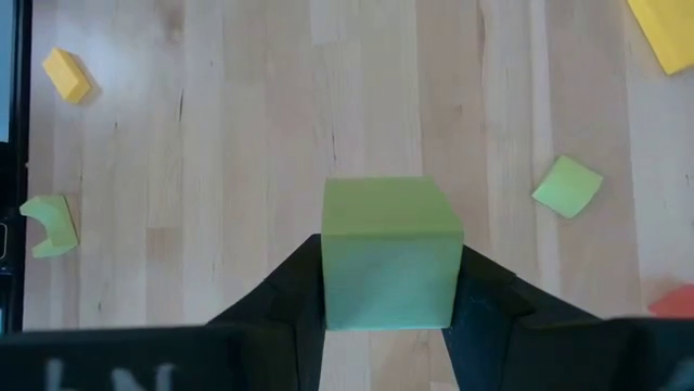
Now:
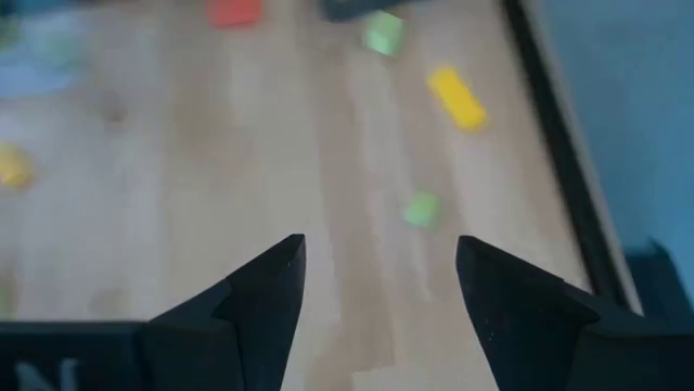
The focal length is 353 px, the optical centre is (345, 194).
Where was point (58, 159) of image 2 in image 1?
[117, 72]
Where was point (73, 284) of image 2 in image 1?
[131, 215]
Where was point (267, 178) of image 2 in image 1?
[349, 118]
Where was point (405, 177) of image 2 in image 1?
[548, 137]
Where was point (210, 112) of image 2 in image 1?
[284, 22]
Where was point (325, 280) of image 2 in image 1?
hidden
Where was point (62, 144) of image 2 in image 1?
[121, 56]
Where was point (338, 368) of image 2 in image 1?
[414, 374]
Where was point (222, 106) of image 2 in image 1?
[299, 15]
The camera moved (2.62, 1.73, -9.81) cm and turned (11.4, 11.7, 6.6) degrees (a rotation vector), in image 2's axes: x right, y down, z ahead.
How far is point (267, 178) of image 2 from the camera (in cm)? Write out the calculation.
In image 1: (349, 118)
Lens distortion: small
With the camera's turn undone = (349, 118) rotated by (-11.4, -11.7, -6.6) degrees = (272, 193)
Parallax in y = 193 - 178 = 15 px
Pixels from centre = 193 - 194 = -1 px
Depth = (focal length · move down - pixels from centre · move ahead) / parallax = (353 · 1.73 - (-1) · (-9.81)) / 15 = (610.69 - 9.81) / 15 = 600.88 / 15 = 40.1 cm
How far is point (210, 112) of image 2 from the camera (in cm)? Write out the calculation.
In image 1: (284, 22)
Lens distortion: small
With the camera's turn undone = (284, 22) rotated by (-11.4, -11.7, -6.6) degrees = (198, 107)
Parallax in x = 198 - 210 = -12 px
Pixels from centre = 198 - 345 = -147 px
Depth = (focal length · move right - pixels from centre · move ahead) / parallax = (353 · 2.62 - (-147) · (-9.81)) / (-12) = (924.86 - 1442.07) / (-12) = -517.21 / (-12) = 43.1 cm
